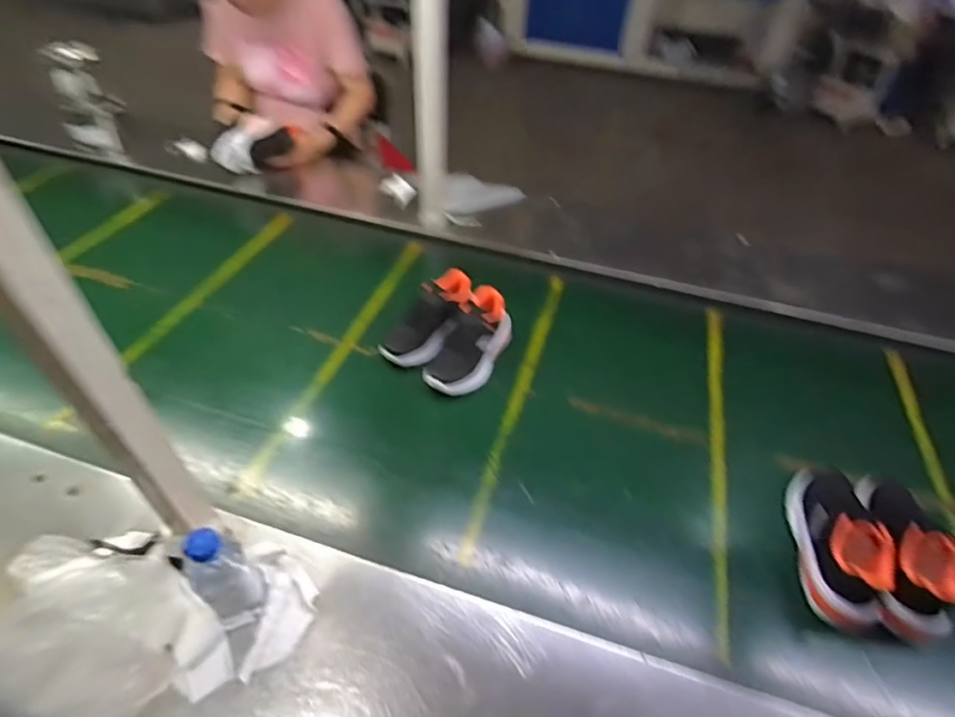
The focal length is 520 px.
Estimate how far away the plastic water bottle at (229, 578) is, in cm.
59.4
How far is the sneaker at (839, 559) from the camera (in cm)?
72.7
